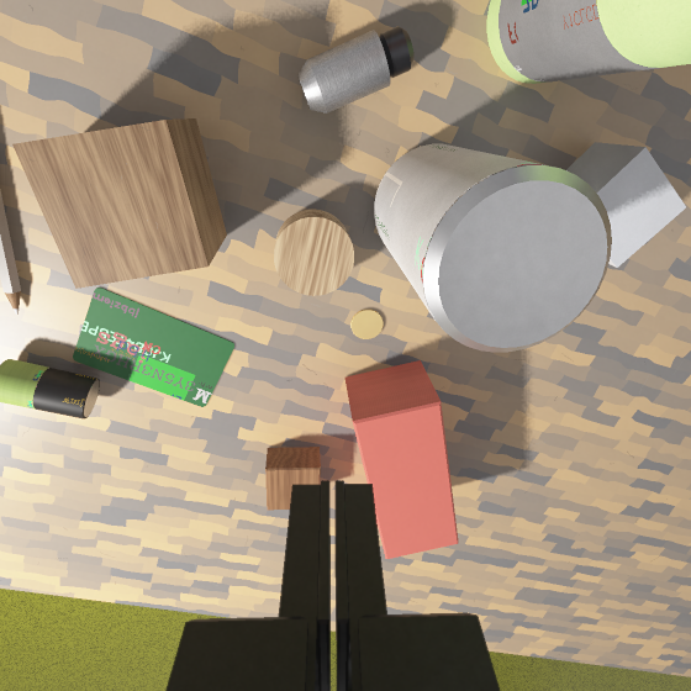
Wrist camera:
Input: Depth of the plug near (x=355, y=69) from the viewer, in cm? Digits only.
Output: 20.7
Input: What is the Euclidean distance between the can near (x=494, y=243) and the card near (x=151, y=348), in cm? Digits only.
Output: 22.1
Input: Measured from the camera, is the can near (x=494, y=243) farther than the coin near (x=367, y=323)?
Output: no
